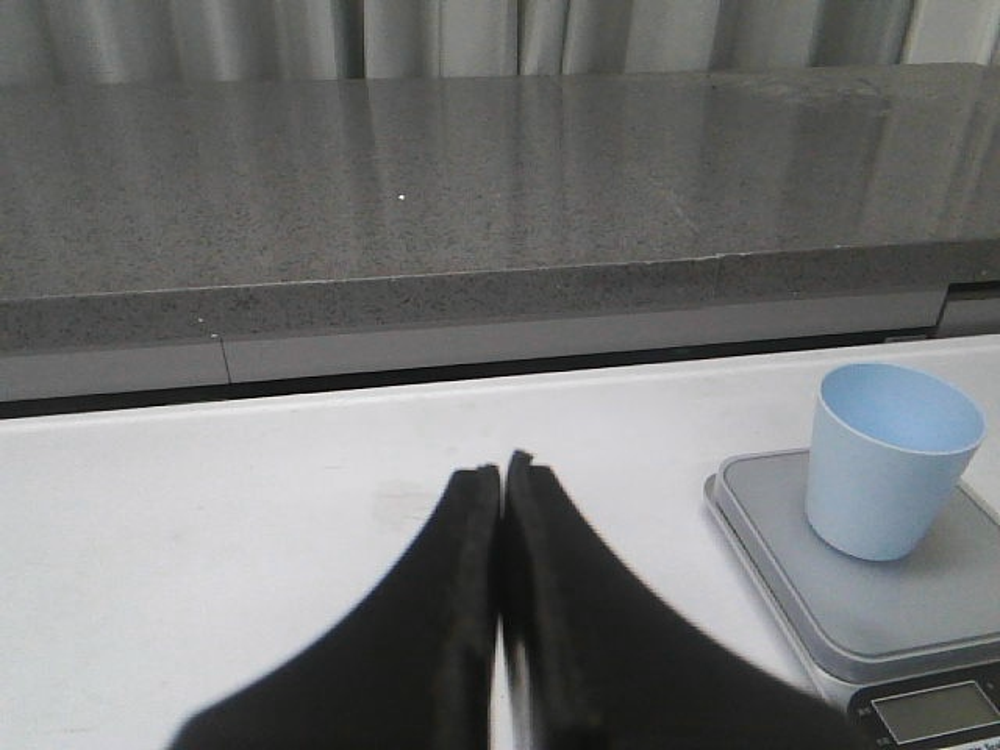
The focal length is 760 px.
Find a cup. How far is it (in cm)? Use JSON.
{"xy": [872, 483], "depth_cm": 37.4}
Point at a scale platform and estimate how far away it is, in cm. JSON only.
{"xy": [866, 624], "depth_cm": 37.2}
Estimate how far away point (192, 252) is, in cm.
57.6
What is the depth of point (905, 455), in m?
0.357
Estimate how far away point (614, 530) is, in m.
0.469
